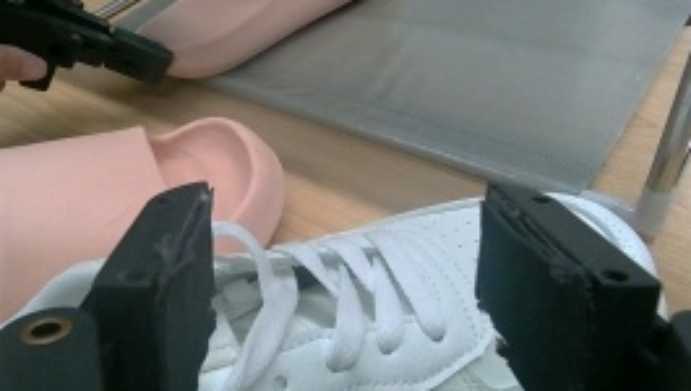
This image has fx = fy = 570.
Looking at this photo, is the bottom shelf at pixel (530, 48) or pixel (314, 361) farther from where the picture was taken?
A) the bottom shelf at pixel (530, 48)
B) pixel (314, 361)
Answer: A
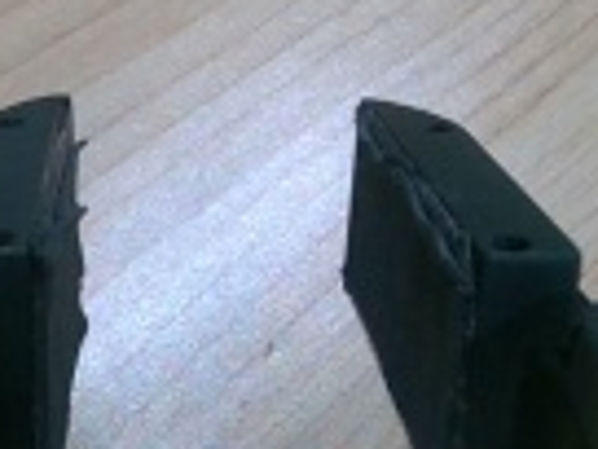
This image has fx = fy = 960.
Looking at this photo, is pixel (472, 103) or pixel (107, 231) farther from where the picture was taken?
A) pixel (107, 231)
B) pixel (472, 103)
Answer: B
